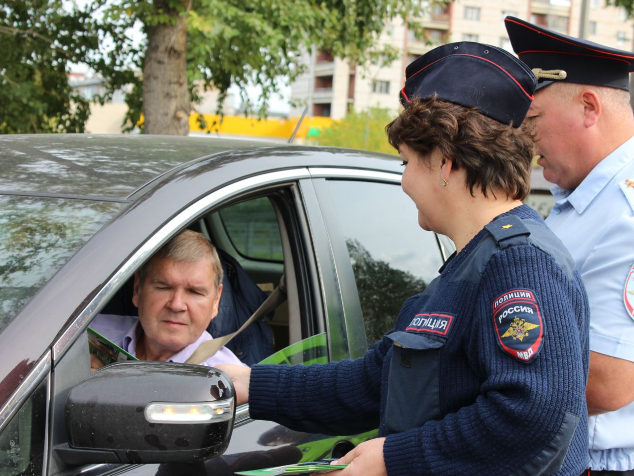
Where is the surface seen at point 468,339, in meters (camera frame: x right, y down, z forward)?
(0.27, 0.18, 1.38)

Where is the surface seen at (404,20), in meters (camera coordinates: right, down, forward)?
(1.28, -3.18, 11.38)

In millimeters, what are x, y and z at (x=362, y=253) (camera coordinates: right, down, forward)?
(137, 48, 2338)

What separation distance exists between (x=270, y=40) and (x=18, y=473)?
23.4 feet

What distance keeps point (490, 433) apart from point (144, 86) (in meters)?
8.13

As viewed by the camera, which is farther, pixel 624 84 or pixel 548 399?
pixel 624 84

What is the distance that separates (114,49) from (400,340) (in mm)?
10100

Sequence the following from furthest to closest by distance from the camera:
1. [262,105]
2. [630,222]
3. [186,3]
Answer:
[262,105], [186,3], [630,222]

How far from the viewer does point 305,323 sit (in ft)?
7.11

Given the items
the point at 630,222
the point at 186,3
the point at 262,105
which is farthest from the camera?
the point at 262,105

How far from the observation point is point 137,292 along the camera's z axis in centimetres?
232

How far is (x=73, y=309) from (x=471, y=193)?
2.52 ft

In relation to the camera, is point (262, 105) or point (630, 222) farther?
point (262, 105)

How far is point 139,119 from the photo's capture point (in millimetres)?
11111

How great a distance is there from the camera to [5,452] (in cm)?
127

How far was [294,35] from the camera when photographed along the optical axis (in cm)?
864

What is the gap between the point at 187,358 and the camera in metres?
2.25

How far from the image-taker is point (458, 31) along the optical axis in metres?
75.3

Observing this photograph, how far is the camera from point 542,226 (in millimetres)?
1475

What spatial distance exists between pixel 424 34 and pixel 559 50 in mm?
10011

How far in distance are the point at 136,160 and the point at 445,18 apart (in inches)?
3053

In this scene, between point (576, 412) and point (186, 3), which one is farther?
point (186, 3)

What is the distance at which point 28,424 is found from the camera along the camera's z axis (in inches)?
51.2
